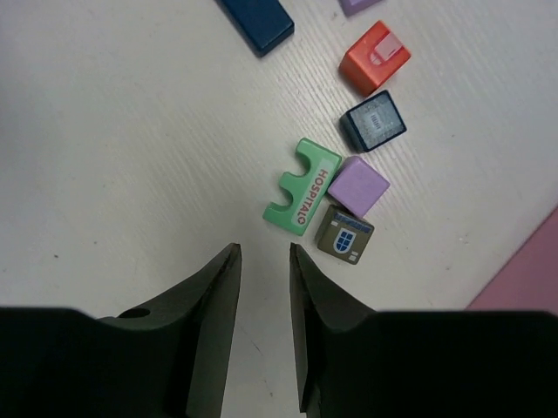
**Is it wrong to say the purple block @ 359,186 isn't to the right of the blue block @ 262,21?**
yes

**In which direction, rightward or leftward from the camera, would a sideways sweep of the purple block @ 359,186 bring it into contact with the blue block @ 262,21?**
leftward

